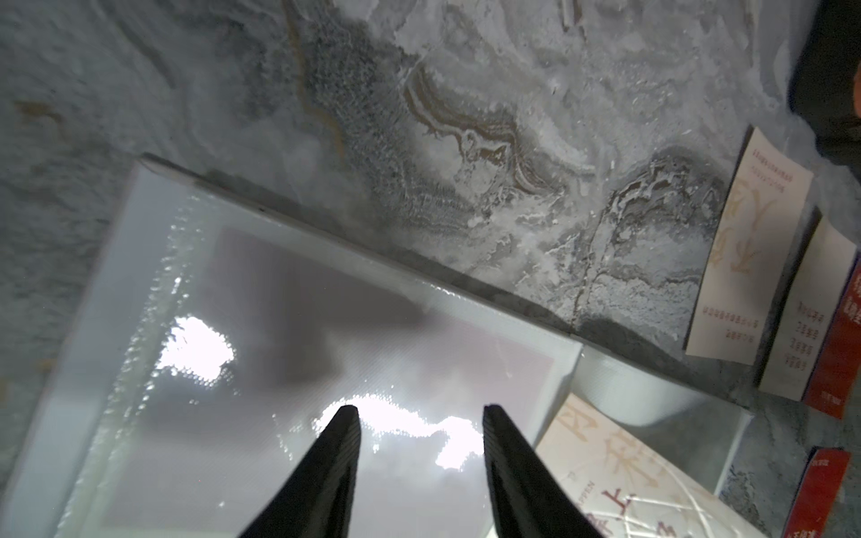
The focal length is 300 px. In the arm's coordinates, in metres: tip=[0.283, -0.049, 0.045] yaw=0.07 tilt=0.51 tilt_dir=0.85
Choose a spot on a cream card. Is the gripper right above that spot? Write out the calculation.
Cream card: at (767, 197)
Where the gripper would land: (401, 384)
Offset right in the picture ≈ 0.274 m
Offset up in the picture ≈ 0.071 m
Picture right, in the arm's axes = (cos(yaw), sin(yaw)) = (cos(0.07), sin(0.07)) = (0.998, 0.070)
Picture up, in the arm's axes = (-sin(yaw), cos(yaw)) = (-0.070, 0.998)
Move = offset right * picture right + offset up * picture up = 0.274 * (0.998, 0.070) + 0.071 * (-0.070, 0.998) = (0.268, 0.090) m
Goal = tip + move = (0.283, -0.049) + (0.268, 0.090) = (0.551, 0.041) m
Distance to move = sqrt(0.268^2 + 0.090^2) = 0.283 m
Lined up (within 0.02 m)? 0.283 >= 0.02, so no
